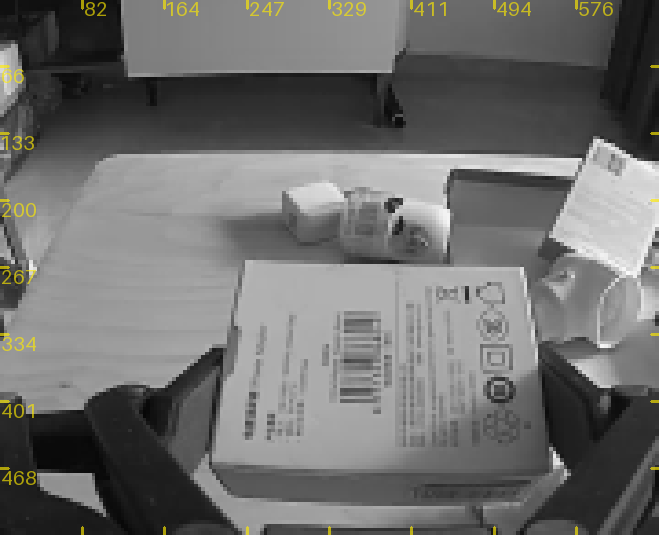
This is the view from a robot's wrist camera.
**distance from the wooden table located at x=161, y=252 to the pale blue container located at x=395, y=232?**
Around 16.1 centimeters.

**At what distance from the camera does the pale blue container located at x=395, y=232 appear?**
Looks like 37.5 centimeters.

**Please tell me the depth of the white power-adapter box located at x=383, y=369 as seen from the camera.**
Its depth is about 12.6 centimeters.

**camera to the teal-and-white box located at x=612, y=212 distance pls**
Roughly 36.0 centimeters.

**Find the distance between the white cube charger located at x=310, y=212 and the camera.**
Around 40.3 centimeters.

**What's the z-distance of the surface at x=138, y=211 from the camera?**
Approximately 44.6 centimeters.

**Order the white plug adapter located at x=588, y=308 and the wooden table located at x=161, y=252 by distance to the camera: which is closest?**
The white plug adapter, by the look of it.

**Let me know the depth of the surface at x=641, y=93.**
Maybe 129.9 centimeters.

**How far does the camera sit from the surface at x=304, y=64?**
Maybe 118.8 centimeters.

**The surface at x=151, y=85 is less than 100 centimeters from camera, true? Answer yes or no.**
No

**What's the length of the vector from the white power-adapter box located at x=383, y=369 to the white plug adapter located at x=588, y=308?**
Straight line: 22.5 centimeters.

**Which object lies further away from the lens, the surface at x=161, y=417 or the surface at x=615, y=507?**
That's the surface at x=161, y=417.

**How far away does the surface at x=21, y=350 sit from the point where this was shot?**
It's roughly 33.0 centimeters from the lens.

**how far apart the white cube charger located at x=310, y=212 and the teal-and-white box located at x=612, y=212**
Around 20.1 centimeters.

